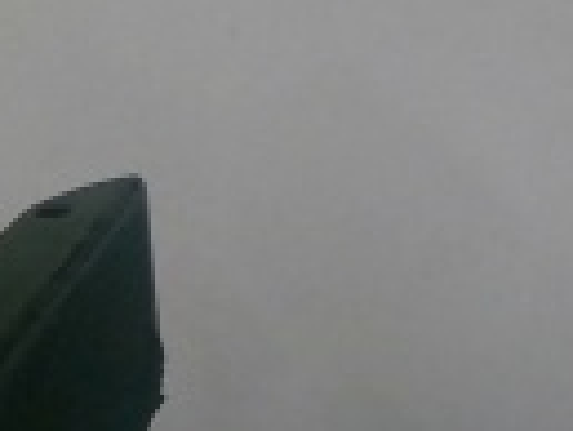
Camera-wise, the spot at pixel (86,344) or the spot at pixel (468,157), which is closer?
spot at pixel (86,344)
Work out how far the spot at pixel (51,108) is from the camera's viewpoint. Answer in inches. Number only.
6.7
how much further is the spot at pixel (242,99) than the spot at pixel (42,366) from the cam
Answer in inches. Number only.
3.9
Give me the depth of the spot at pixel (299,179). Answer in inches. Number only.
6.5
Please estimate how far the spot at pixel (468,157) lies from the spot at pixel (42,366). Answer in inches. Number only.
4.2
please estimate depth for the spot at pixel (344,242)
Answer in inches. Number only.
6.2
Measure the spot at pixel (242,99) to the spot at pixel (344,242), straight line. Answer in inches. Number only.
1.3
